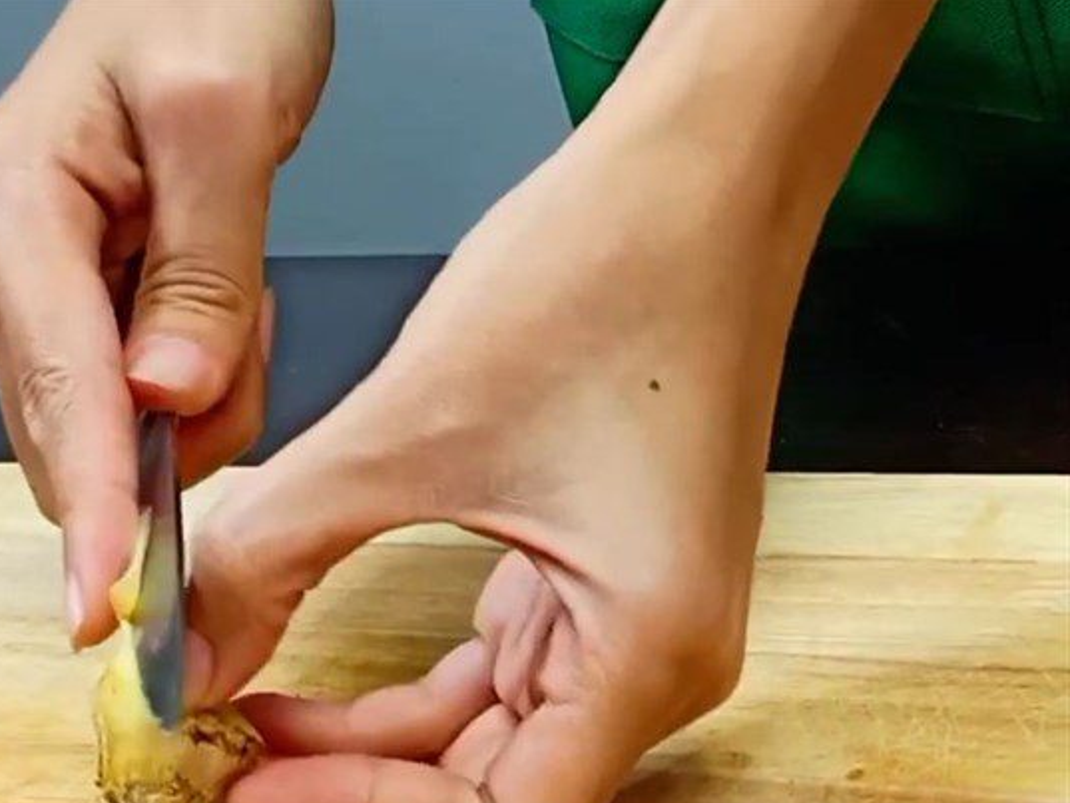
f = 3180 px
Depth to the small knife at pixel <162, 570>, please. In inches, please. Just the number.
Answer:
23.1
